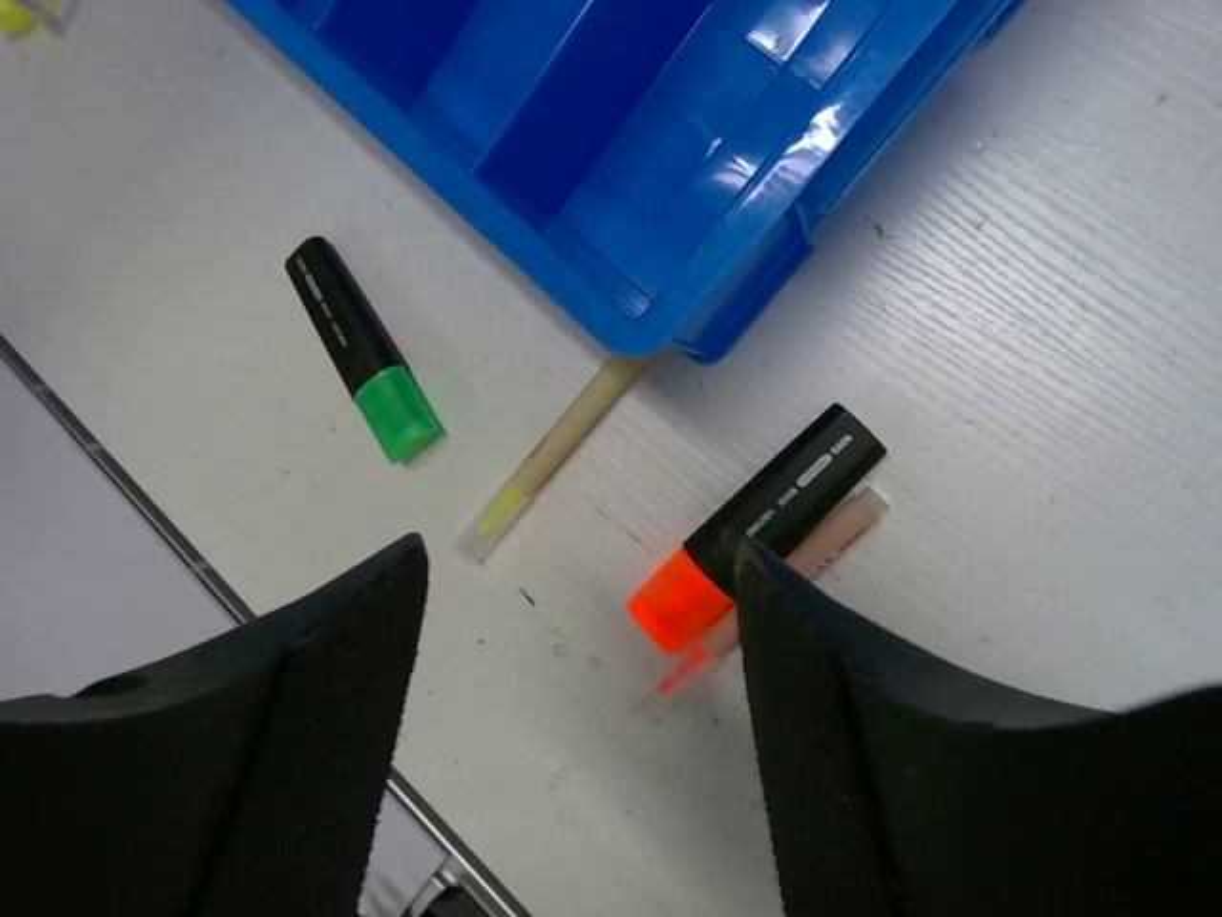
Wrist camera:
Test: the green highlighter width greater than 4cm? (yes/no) no
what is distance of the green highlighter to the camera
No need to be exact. about 31cm
